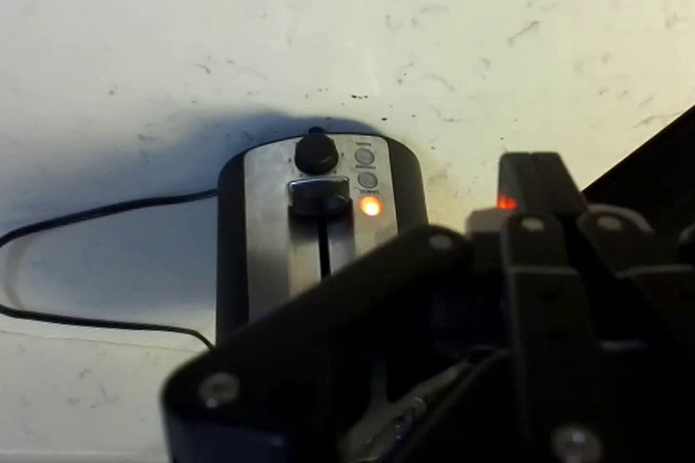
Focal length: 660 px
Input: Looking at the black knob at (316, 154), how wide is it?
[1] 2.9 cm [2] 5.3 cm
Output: 1
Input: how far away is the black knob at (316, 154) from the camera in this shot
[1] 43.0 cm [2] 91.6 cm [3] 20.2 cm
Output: 1
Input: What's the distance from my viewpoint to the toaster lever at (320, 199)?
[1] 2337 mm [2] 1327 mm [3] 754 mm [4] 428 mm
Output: 4
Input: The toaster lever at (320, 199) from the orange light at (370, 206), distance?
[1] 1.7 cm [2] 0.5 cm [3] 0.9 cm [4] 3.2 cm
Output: 4
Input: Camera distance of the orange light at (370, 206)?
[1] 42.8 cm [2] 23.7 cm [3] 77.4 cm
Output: 1
